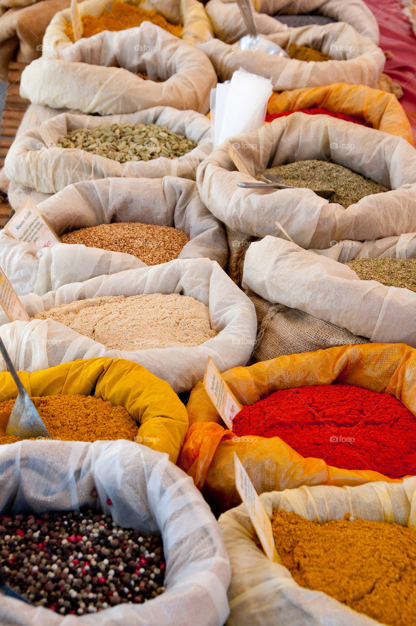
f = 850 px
From where the picture was taken, the white fabric sack liner @ (116, 76) is about 1347 millimetres away.
The range from the camera to the paper price tag @ (255, 511) is 688 millimetres.
The burlap sack @ (94, 167) sits 1207 millimetres from the camera.
